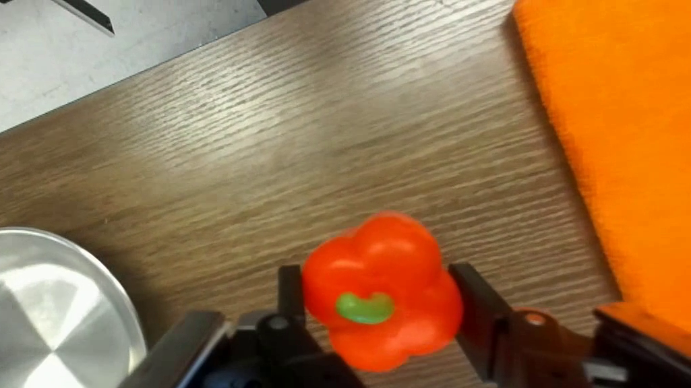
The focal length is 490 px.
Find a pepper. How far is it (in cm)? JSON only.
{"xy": [397, 259], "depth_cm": 15.9}
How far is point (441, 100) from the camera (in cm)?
24.3
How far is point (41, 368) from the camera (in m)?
0.288
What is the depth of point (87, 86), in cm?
102.2
